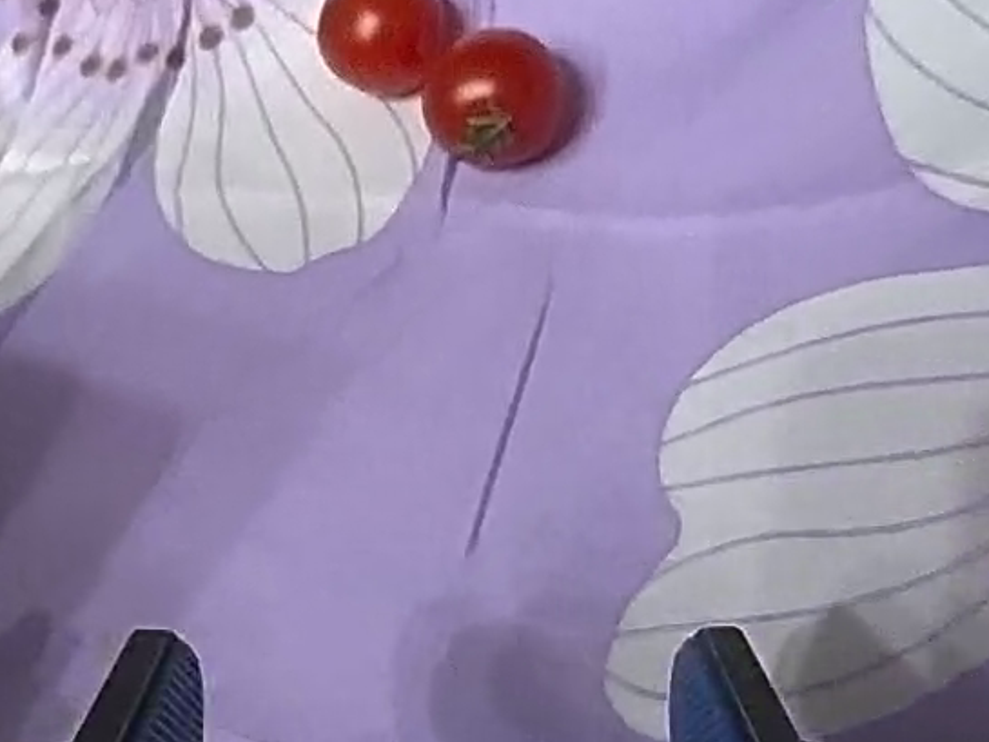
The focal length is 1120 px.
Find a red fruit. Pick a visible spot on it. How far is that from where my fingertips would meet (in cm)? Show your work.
Where the fingertips would meet: pixel (454, 673), depth ~ 12.9 cm
Red fruit: pixel (496, 98), depth ~ 20.7 cm
Forward = object depth - fingertip depth = 20.7 - 12.9 = 7.8 cm
Right of the fingertips ~ 0.9 cm
Down from the fingertips ~ -8.7 cm
Distance = sqrt(forward**2 + right**2 + down**2) = sqrt(7.8**2 + 0.9**2 + (-8.7)**2) = 11.7 cm
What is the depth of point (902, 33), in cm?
18.2
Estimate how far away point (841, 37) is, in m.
0.190
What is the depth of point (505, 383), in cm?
19.4
